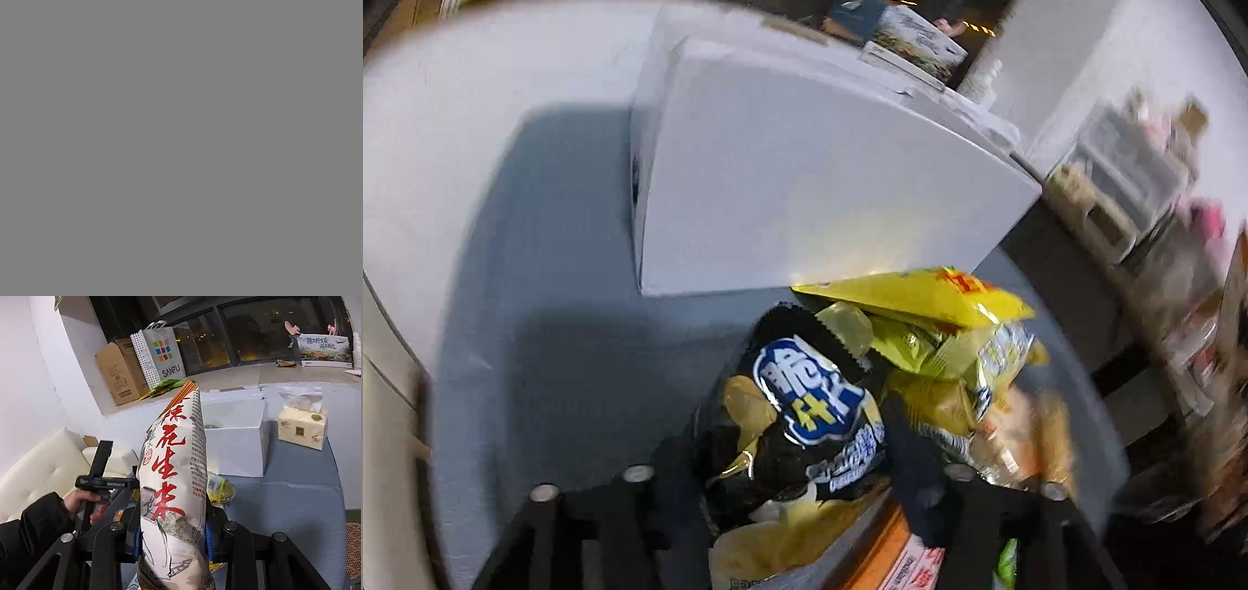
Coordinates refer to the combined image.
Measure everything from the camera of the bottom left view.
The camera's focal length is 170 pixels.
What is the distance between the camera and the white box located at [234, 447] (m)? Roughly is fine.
Somewhere near 0.32 m.
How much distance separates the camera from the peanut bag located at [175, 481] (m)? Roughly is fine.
It's about 0.08 m away.
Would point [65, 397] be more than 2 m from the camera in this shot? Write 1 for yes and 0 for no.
0
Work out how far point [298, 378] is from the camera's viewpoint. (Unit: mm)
The camera is 432 mm from point [298, 378].
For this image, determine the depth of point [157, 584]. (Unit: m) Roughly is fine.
Looks like 0.06 m.
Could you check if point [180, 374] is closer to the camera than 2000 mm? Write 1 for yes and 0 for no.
1
